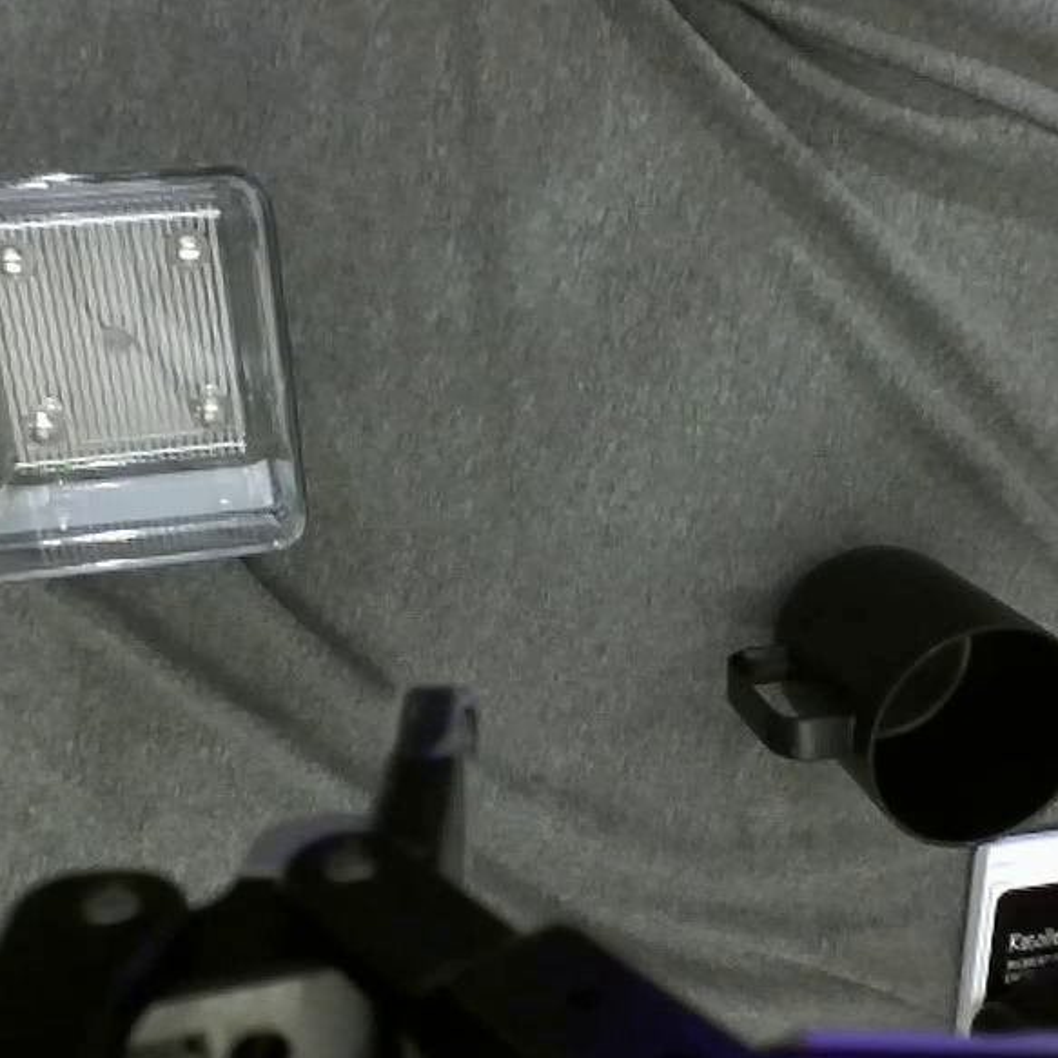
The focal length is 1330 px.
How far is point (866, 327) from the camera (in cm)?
50.0
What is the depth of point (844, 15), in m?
0.46
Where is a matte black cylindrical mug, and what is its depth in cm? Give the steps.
Pixel: (937, 699)
Edge pixels: (861, 783), (979, 590)
Apparent size = √((979 − 861)² + (783 − 590)²) = 226 px
True size ≈ 8.2 cm
Depth = focal length × true size / apparent size = 1330 × 8.2 / 226 = 48.3 cm
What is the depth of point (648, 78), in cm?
45.2
